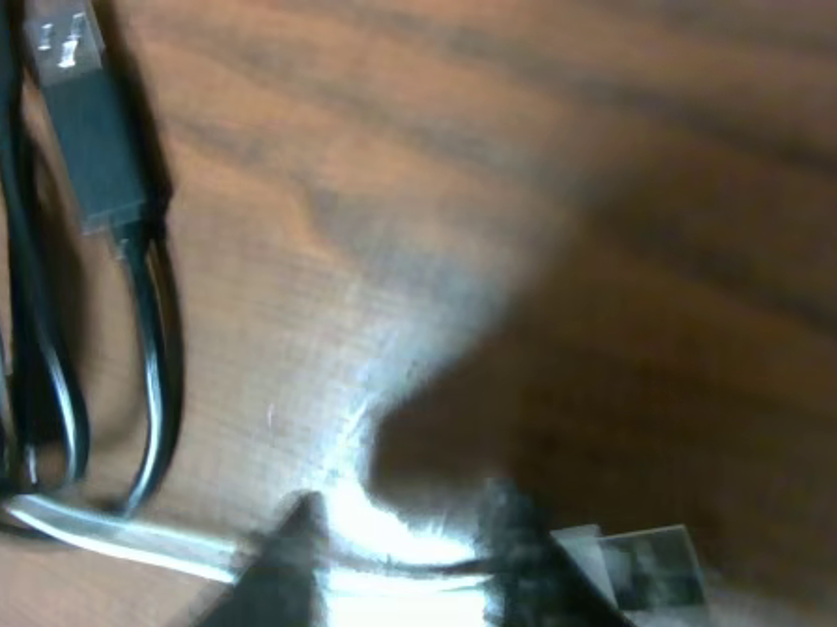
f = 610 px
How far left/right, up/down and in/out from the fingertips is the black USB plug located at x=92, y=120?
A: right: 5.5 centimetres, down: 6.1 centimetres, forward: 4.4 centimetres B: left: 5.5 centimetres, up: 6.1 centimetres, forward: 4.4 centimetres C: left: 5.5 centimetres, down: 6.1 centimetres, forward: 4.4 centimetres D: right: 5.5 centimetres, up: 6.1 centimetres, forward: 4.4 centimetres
B
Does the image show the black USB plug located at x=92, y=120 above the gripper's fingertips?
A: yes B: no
A
